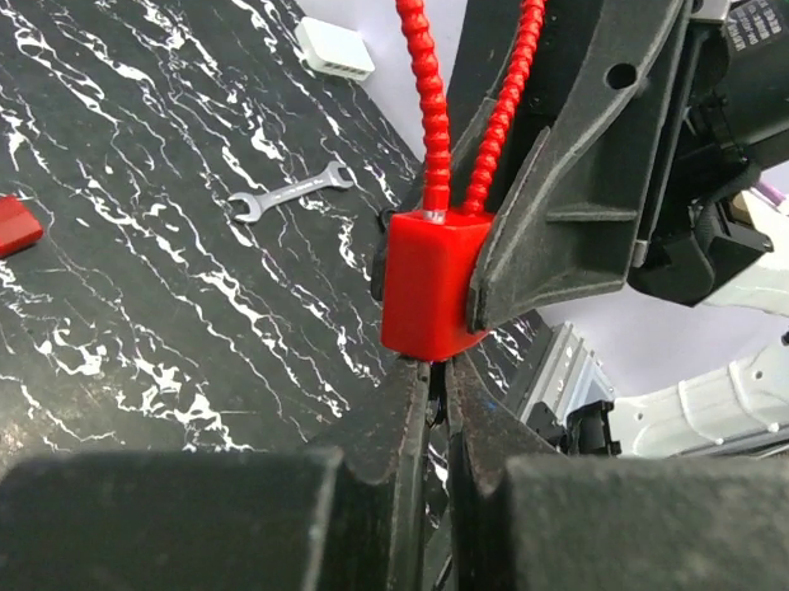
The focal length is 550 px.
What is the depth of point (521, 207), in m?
0.13
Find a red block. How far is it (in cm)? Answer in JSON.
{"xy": [435, 248], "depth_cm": 11.6}
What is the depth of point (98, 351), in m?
0.40
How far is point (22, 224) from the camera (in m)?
0.38
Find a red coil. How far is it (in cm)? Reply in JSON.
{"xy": [532, 6], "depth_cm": 14.0}
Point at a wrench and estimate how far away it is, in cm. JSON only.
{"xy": [334, 178], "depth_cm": 65.2}
